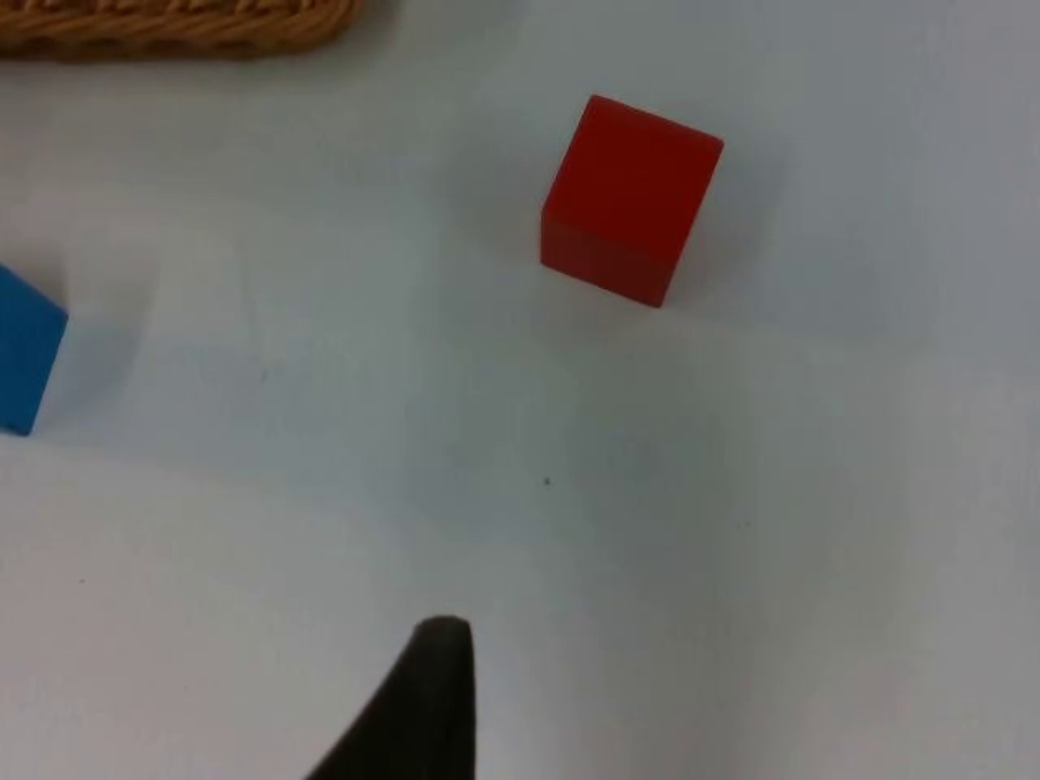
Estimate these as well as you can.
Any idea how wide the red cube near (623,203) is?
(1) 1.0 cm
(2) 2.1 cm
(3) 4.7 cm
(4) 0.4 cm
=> 3
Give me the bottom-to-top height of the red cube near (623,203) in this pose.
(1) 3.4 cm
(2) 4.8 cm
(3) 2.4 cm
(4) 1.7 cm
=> 2
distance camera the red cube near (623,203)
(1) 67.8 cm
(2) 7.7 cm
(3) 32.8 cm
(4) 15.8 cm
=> 3
